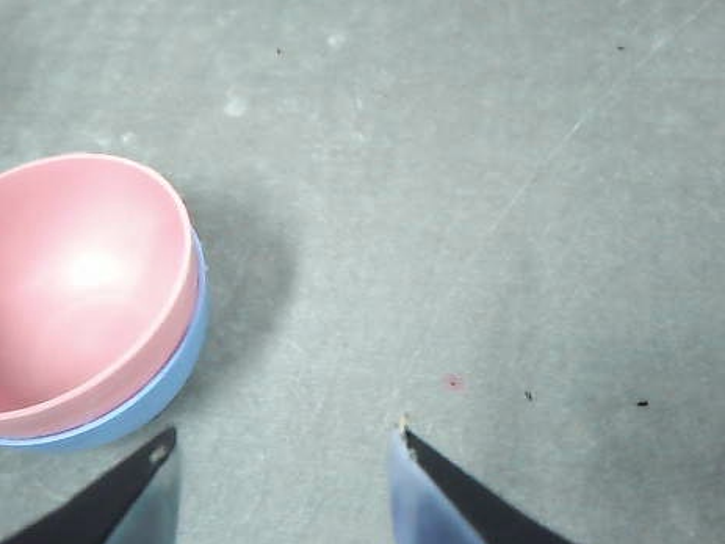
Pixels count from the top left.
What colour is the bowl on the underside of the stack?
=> The lower bowl is blue.
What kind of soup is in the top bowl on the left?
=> There's no soup in it; the top bowl is empty.
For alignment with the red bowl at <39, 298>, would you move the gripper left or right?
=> The lateral correction needed for the red bowl at <39, 298> is to the left.
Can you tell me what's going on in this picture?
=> A pink bowl sits nested inside a blue one at the left of a scuffed grey surface, with the two tips of a gripper reaching in from the bottom edge.
